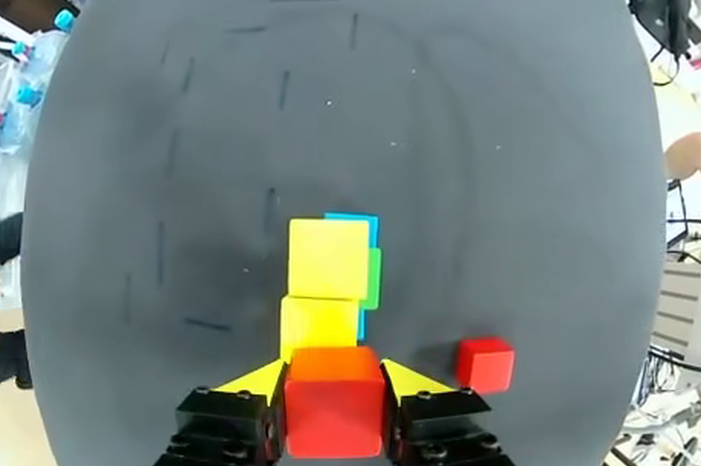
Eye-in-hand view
farther from camera (the yellow cube located at (326, 250) vs the small red plastic cube located at (486, 358)): The small red plastic cube.
gripper opening for the yellow cube located at (326, 250): 0.031 meters.
